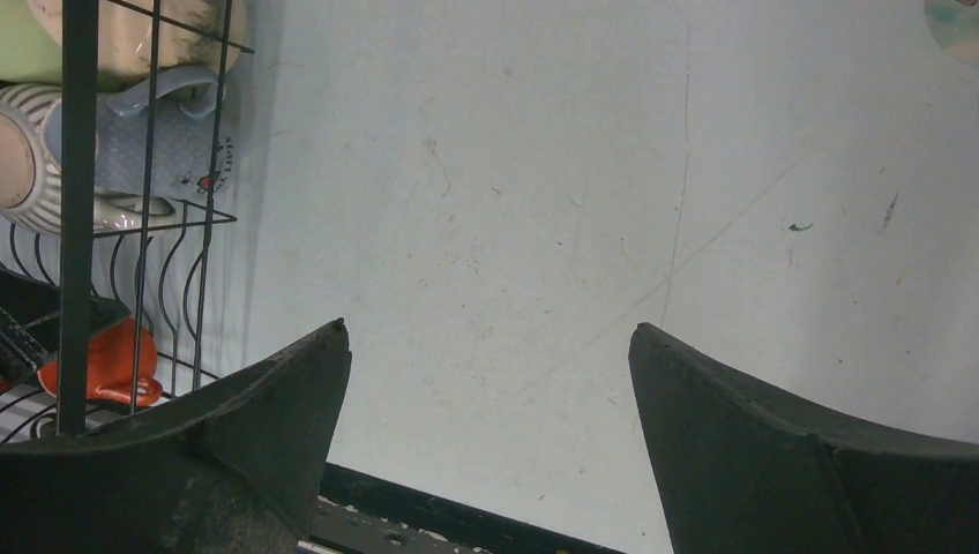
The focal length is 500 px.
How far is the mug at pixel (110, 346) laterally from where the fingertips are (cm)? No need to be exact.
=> left 31
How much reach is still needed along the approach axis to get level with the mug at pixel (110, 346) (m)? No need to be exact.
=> 0.12
